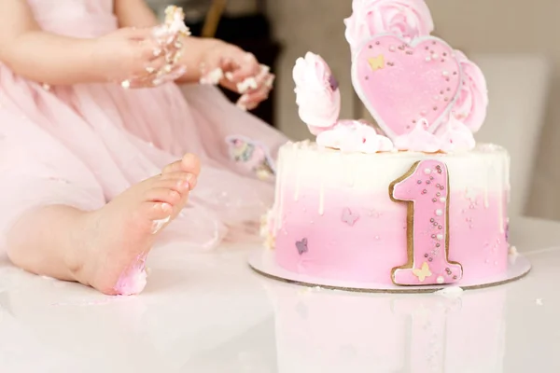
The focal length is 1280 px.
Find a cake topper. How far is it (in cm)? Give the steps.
Pixel: (426, 226)
Edges: (423, 160), (428, 283)
Size in the image = √((428 − 423)² + (283 − 160)²) = 123 px
Actual size ≈ 9.0 cm
Depth = focal length × actual size / size in the image = 1280 × 9.0 / 123 = 93.7 cm
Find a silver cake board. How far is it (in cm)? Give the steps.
Pixel: (283, 274)
Edges: (249, 263), (521, 277)
Size in the image = √((521 − 249)² + (277 − 263)²) = 272 px
Actual size ≈ 21.1 cm
Depth = focal length × actual size / size in the image = 1280 × 21.1 / 272 = 99.3 cm
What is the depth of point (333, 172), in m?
0.948
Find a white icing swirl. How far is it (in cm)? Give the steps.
Pixel: (316, 93)
Edges: (308, 52), (324, 130)
Size in the image = √((324 − 308)² + (130 − 52)²) = 80 px
Actual size ≈ 6.0 cm
Depth = focal length × actual size / size in the image = 1280 × 6.0 / 80 = 96.0 cm
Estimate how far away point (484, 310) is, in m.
0.893
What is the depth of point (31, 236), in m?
0.996
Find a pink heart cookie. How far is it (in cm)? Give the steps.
Pixel: (406, 81)
Edges: (352, 74), (458, 89)
Size in the image = √((458 − 352)² + (89 − 74)²) = 107 px
Actual size ≈ 8.2 cm
Depth = focal length × actual size / size in the image = 1280 × 8.2 / 107 = 98.1 cm
